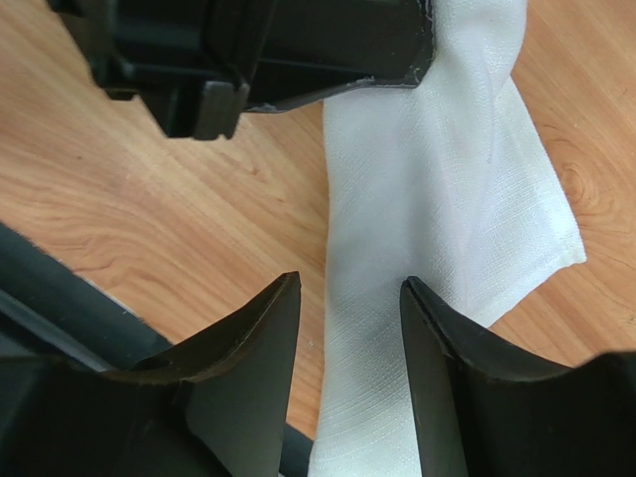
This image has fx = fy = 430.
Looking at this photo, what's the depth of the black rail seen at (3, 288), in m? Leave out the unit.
0.188
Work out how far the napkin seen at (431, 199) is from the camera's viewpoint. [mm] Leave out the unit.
170
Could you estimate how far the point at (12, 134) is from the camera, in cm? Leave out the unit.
16.7
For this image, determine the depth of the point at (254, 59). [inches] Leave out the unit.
2.8
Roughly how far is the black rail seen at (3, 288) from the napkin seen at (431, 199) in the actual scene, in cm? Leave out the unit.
18.2
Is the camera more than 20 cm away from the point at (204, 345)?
no
